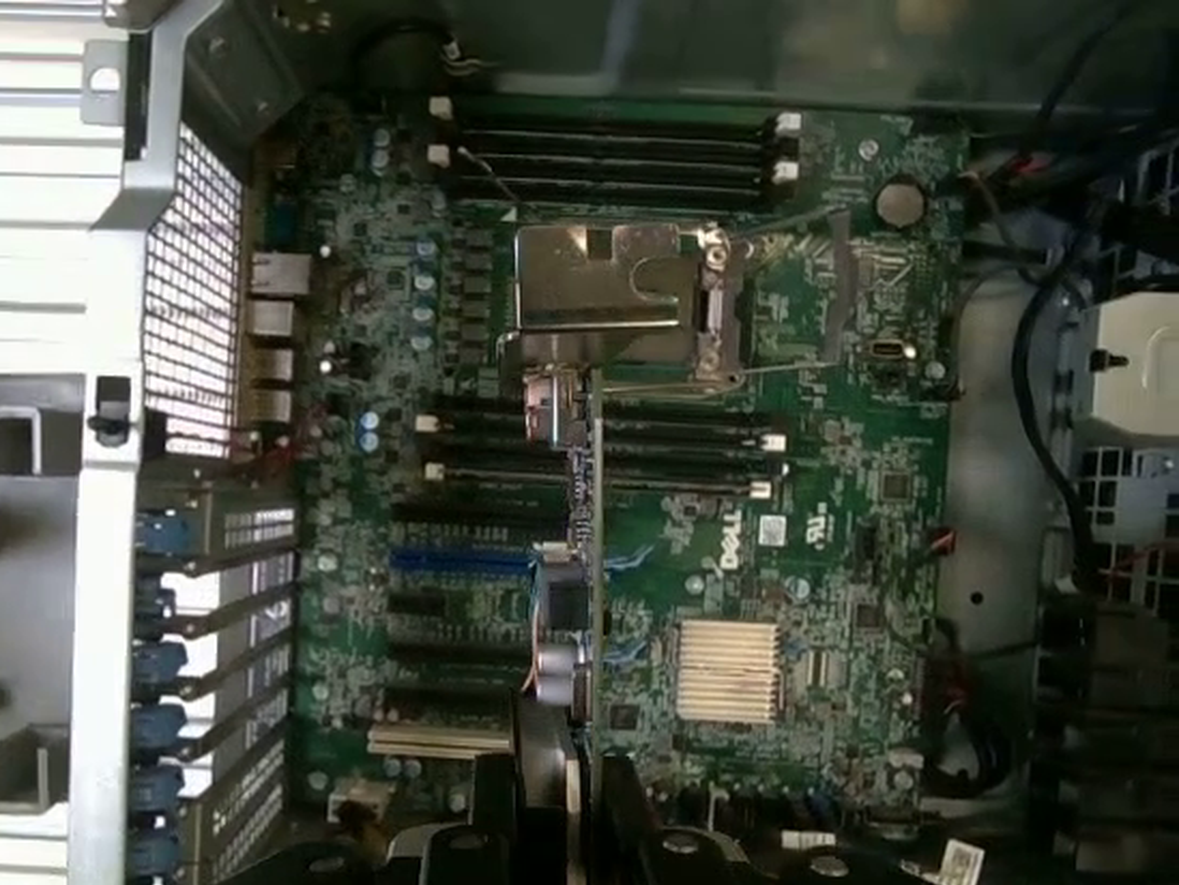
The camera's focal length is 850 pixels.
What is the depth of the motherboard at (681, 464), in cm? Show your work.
Actual size ≈ 29.6 cm
Opposite edges: (264, 449), (944, 475)
Size in the image = √((944 - 264)² + (475 - 449)²) = 680 px
Depth = focal length · actual size / size in the image = 850 · 29.6 / 680 = 37.0 cm
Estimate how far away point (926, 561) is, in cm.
36.8
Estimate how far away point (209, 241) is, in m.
0.308
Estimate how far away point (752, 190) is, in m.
0.362
